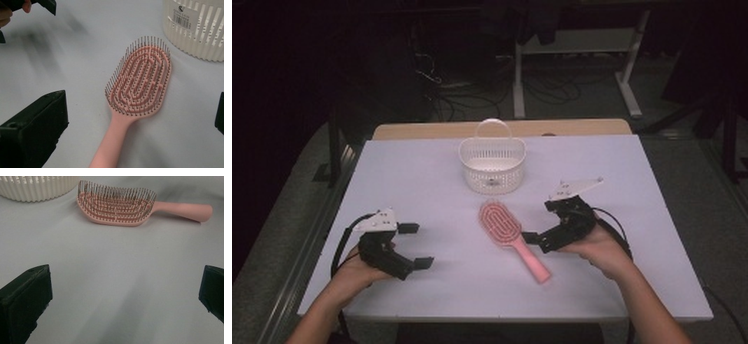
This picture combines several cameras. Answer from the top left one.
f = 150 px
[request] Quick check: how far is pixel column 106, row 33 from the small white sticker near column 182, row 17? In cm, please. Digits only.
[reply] 15.7
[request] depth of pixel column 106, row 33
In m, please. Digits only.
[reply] 0.304
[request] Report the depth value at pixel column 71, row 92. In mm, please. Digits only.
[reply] 233
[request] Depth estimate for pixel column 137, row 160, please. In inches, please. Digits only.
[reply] 6.2
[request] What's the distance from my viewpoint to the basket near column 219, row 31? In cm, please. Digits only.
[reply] 16.7
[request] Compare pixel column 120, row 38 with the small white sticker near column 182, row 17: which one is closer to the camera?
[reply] small white sticker near column 182, row 17
